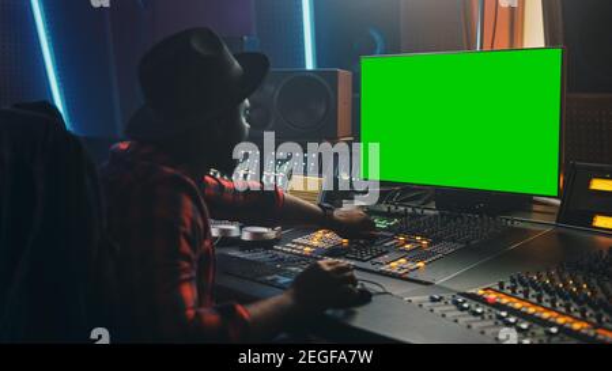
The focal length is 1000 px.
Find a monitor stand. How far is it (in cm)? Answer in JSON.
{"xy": [480, 201], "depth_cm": 303.6}
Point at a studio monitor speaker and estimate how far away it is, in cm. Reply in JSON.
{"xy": [303, 105], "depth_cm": 332.3}
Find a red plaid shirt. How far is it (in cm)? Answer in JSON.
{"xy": [173, 245], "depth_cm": 217.0}
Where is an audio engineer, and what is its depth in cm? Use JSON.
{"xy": [192, 197], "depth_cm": 225.7}
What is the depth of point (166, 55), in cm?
233.4
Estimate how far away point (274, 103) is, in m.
3.321
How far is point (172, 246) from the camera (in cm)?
216.7
